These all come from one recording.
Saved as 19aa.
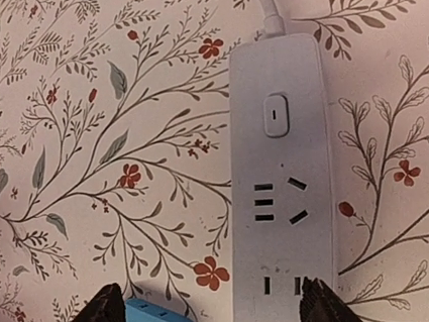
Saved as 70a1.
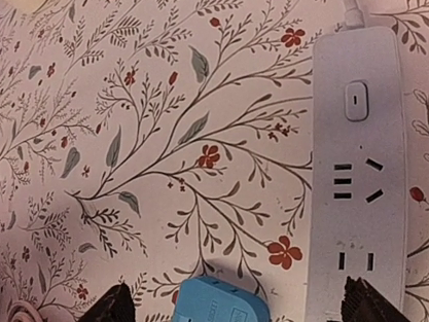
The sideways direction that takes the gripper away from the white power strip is left.
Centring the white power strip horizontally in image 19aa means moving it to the left.
